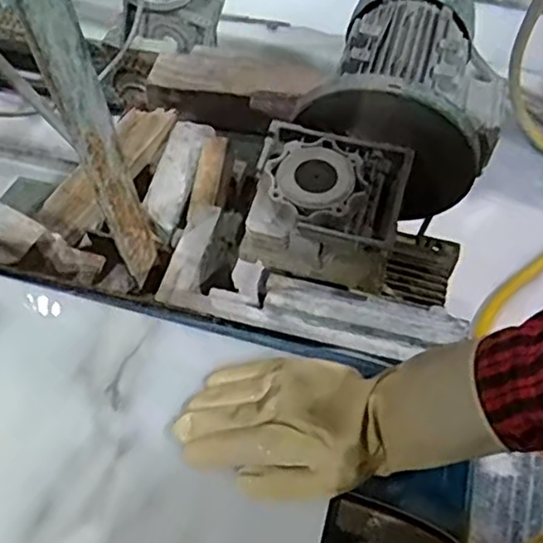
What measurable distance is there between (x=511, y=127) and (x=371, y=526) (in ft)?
4.324

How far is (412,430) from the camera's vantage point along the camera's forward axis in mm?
493

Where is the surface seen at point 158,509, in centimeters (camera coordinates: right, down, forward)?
(-8.9, 18.7, 52.4)

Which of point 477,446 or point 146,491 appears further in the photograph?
point 146,491

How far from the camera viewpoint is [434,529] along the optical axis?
1.847 feet

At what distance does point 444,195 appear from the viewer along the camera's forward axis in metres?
0.681

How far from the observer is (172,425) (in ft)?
1.811

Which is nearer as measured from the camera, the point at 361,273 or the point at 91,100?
the point at 91,100

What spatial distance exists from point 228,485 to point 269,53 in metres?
1.583

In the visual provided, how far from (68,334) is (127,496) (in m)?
0.155

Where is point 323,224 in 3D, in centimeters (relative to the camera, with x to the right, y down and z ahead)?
(4.7, -4.3, 58.2)

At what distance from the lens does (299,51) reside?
1.884 meters

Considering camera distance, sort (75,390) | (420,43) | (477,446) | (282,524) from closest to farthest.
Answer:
1. (477,446)
2. (282,524)
3. (75,390)
4. (420,43)

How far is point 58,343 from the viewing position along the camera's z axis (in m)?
0.587

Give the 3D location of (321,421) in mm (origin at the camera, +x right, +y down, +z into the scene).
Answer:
(38, 115, 507)

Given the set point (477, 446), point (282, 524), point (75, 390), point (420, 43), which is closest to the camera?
point (477, 446)

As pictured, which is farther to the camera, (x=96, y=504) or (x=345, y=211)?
(x=345, y=211)

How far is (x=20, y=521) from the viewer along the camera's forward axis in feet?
1.686

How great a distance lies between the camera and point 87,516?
51.9cm

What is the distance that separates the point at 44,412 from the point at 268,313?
0.226 metres

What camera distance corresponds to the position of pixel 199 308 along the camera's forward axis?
665 mm

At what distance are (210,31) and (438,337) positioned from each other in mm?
1067

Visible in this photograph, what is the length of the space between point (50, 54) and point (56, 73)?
0.015 metres
